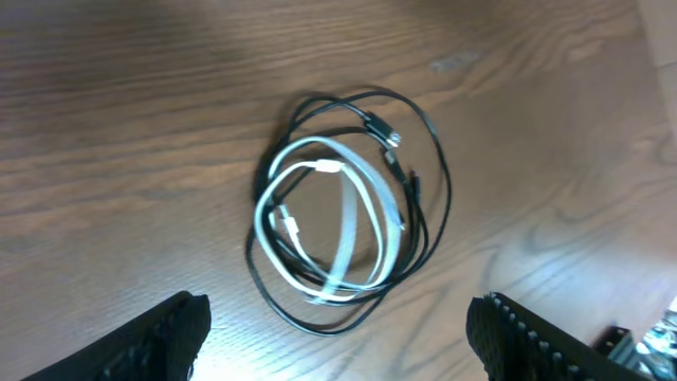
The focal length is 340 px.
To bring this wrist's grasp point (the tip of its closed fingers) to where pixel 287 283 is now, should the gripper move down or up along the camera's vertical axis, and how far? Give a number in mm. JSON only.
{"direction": "down", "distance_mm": 44}

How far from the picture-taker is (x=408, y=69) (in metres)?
0.365

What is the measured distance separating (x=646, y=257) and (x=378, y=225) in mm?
532

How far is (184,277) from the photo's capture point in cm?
25.3

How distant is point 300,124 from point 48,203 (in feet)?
0.614

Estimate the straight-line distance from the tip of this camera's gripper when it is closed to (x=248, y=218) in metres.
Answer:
0.197

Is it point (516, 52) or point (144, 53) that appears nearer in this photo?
point (144, 53)

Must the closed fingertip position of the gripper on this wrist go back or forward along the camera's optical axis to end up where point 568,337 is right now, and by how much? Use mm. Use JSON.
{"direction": "back", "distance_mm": 26}

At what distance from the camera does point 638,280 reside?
21.54 inches

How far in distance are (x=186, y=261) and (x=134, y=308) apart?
0.146 feet

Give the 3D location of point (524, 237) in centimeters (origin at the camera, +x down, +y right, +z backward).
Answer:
(5.9, 23.0, -42.9)

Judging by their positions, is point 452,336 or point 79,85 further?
point 452,336

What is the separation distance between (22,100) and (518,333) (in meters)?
0.296

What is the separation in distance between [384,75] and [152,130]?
220mm

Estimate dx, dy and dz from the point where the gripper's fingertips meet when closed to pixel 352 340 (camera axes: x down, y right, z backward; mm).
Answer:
(102, 12, -216)

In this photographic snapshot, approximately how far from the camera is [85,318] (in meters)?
0.224

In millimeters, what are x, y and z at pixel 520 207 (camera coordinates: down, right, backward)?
(22, 226, -430)

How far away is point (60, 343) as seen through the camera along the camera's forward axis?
218mm

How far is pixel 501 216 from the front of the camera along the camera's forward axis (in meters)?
0.413

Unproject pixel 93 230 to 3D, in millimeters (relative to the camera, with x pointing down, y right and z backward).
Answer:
(27, -167, -230)

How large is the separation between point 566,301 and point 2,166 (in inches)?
23.35

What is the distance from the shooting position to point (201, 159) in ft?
0.867

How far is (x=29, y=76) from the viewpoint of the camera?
0.723 ft

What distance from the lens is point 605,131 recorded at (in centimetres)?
53.5

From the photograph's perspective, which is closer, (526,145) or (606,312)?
(526,145)

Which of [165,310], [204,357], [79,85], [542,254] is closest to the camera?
[165,310]

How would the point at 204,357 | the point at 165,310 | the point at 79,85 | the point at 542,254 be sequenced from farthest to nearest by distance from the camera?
the point at 542,254 > the point at 204,357 > the point at 79,85 > the point at 165,310
